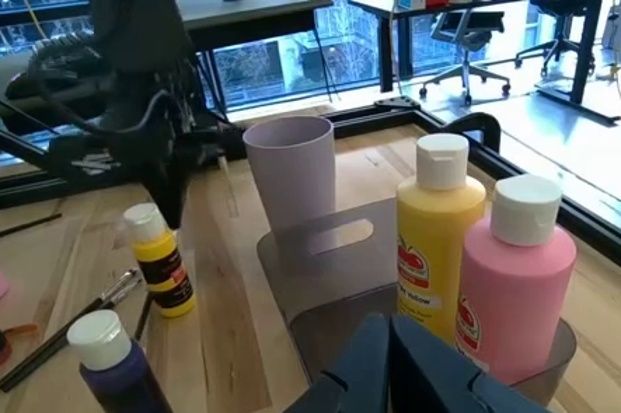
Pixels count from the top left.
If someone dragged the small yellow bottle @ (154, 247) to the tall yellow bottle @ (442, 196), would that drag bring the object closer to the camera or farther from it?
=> closer
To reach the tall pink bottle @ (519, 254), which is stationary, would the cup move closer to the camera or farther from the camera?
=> closer
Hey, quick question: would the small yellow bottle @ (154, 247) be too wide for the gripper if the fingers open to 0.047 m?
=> no
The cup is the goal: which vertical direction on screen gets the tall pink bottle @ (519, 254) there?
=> up
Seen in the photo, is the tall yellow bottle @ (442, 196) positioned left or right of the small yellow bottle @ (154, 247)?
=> right
